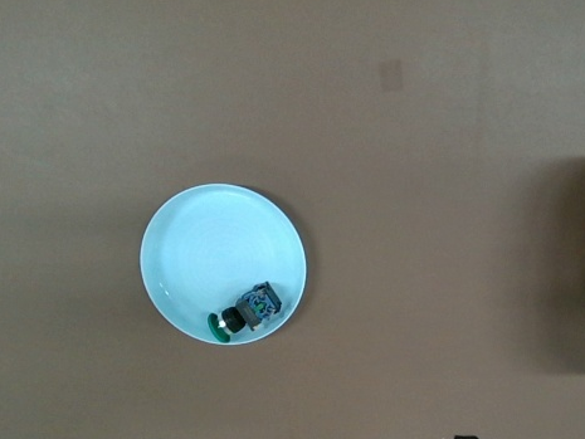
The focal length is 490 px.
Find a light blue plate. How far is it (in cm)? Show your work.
Location: (218, 239)
Opposite edges: (167, 319), (278, 208)
Apparent size = sqrt((278 - 167)**2 + (319 - 208)**2) = 157 px
Real size ~ 18.3 cm
Depth = focal length * real size / apparent size = 490 * 18.3 / 157 = 57.1 cm
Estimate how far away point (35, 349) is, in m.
0.586
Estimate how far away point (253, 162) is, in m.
0.525
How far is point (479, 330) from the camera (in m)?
0.568
